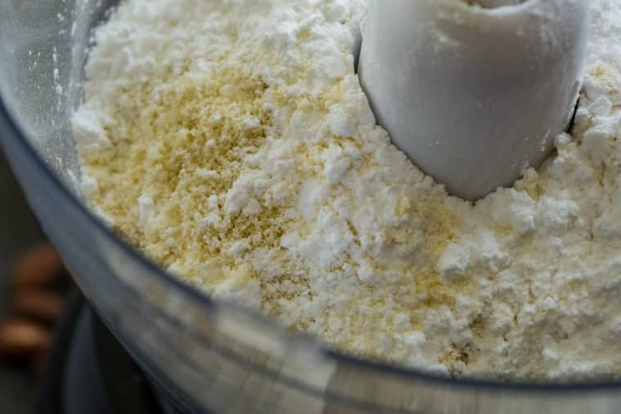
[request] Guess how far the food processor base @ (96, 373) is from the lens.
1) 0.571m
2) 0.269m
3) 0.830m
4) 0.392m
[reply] 4)
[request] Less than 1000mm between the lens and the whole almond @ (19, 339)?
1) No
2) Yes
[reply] 2)
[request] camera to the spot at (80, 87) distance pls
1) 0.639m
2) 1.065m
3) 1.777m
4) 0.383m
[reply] 4)
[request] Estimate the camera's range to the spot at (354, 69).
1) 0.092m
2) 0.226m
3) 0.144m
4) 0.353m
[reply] 4)
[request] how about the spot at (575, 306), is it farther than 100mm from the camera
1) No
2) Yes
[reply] 2)
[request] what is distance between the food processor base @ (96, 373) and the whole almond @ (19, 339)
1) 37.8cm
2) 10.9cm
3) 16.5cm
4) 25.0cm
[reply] 2)
